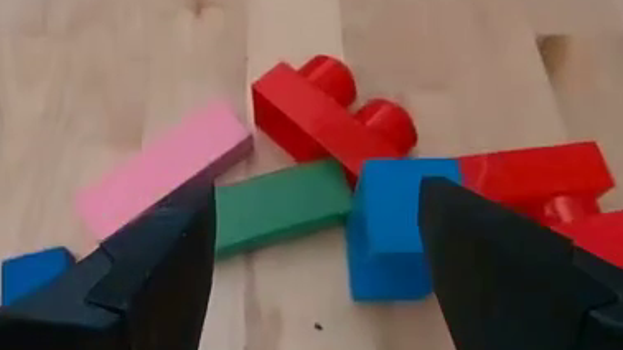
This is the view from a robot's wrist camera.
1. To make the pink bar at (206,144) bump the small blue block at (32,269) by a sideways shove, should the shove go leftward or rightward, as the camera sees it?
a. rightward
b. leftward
b.
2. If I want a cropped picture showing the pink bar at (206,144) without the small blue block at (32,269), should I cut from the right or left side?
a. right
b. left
b.
